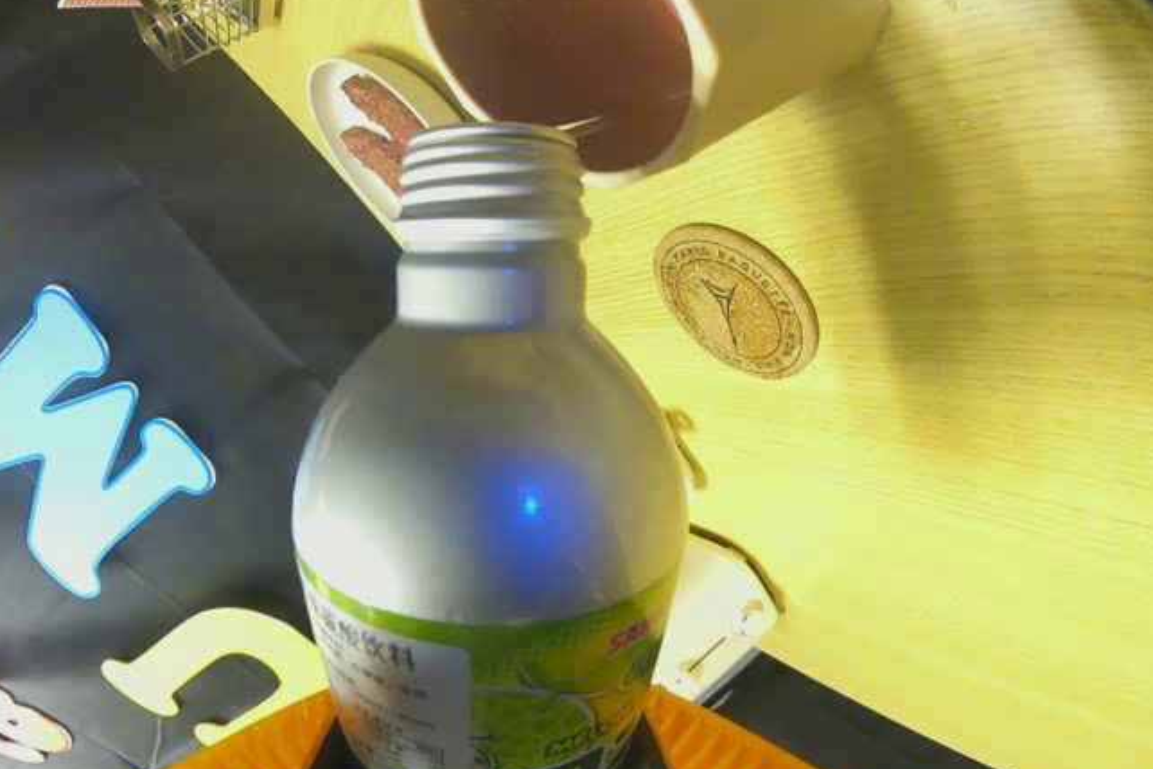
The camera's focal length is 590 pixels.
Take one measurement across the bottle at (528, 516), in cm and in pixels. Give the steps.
Physical size ≈ 6.0 cm
Edges: (302, 457), (683, 557)
Size in the image = √((683 − 302)² + (557 − 457)²) = 394 px
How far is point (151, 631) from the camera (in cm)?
65.5
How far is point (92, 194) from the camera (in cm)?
54.7
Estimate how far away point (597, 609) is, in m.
0.077
